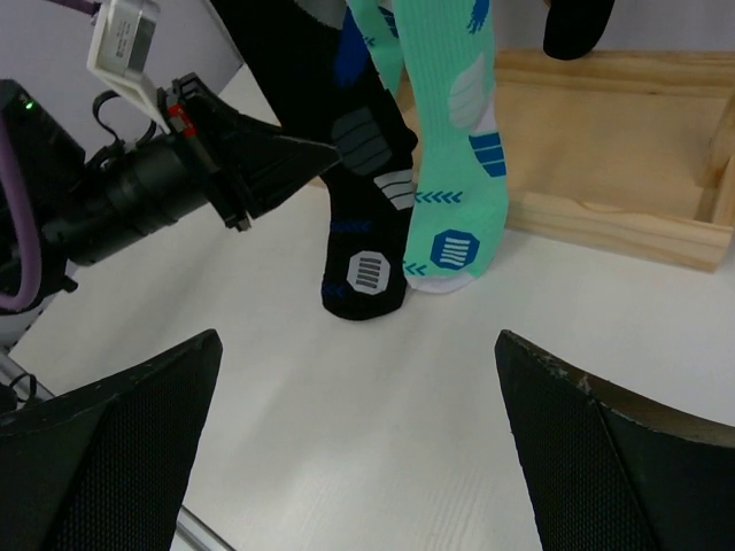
Q1. Left or right: where is the mint sock at (448, 39) relative to the jaws?
A1. right

Q2. How much approach distance remains between the fingertips and the mint sock at (448, 39) in cm?
A2. About 22.5 cm along the axis.

